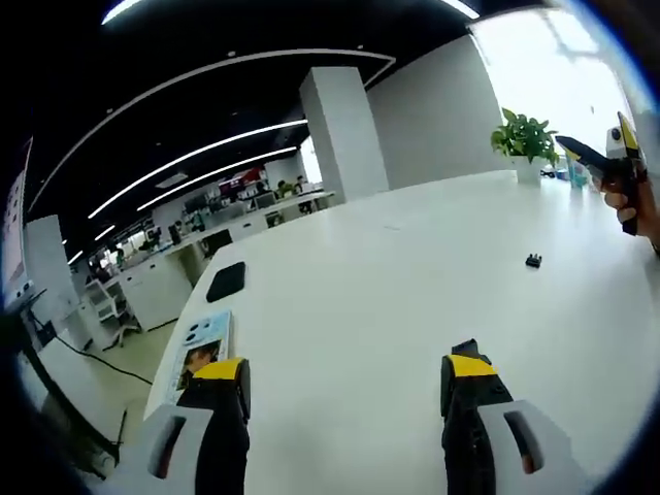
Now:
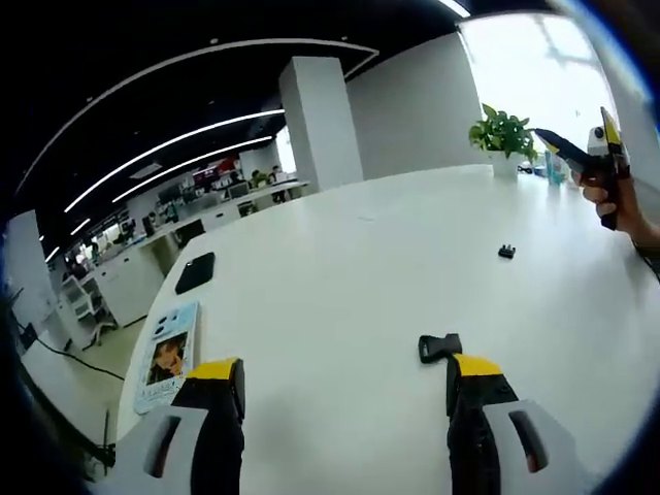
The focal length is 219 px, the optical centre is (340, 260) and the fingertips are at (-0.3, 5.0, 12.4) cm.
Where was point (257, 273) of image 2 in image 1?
[288, 284]
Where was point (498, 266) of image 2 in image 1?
[524, 276]
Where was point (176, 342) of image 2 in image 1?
[209, 350]
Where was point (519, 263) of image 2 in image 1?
[543, 271]
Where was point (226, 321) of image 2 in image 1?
[259, 330]
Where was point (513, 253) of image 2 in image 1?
[539, 262]
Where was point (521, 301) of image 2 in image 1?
[544, 309]
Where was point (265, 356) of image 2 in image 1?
[288, 363]
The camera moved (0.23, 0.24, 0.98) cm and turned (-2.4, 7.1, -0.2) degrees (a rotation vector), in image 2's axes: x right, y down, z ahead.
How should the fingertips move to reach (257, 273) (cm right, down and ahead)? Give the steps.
Match in image 1: (288, 284)
Lens distortion: small
Corrected for the turn = (288, 284) rotated by (2.4, -7.1, 0.2) degrees = (258, 275)
Disparity in y = 275 - 273 = 2 px, too small to triangulate
Depth ≈ 30.1 cm
Right of the camera ≈ -12.1 cm
Down from the camera ≈ 1.9 cm
Offset = (right, down, depth) - fingertips = (-12.1, 1.9, 30.1) - (-0.3, 5.0, 12.4) = (-11.8, -3.1, 17.7) cm
Between the fingers? no
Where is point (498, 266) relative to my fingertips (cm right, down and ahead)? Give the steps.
Match in image 1: (524, 276)
Lens distortion: too large to triangulate
Depth ≈ 19.4 cm
Right of the camera ≈ 17.3 cm
Down from the camera ≈ 0.7 cm
Offset = (right, down, depth) - fingertips = (17.3, 0.7, 19.4) - (-0.3, 5.0, 12.4) = (17.6, -4.3, 7.0) cm
Between the fingers? no
